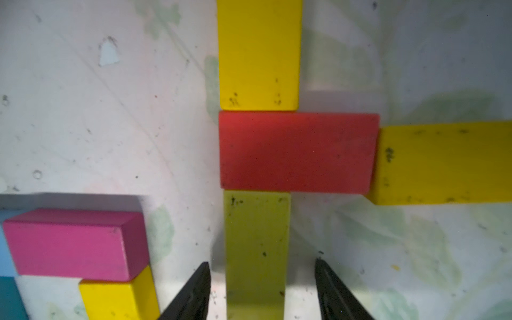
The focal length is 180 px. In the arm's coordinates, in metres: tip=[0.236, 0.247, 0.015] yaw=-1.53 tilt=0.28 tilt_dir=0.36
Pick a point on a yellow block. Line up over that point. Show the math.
Yellow block: pixel (256, 243)
Where the gripper would land: (257, 266)
Gap right in the image ≈ 0.001 m
Gap up in the image ≈ 0.020 m
Image right, in the arm's axes = (cos(yaw), sin(yaw)) = (cos(-1.53), sin(-1.53)) = (0.041, -0.999)
Image up, in the arm's axes = (-sin(yaw), cos(yaw)) = (0.999, 0.041)
Move = gap right * image right + gap up * image up = 0.001 * (0.041, -0.999) + 0.020 * (0.999, 0.041) = (0.020, 0.000) m
New position = tip + move = (0.236, 0.247) + (0.020, 0.000) = (0.256, 0.247) m
Distance to move = sqrt(0.020^2 + 0.000^2) = 0.02000 m
Lined up before the move (within 0.02 m)? 0.02000 >= 0.02, so no
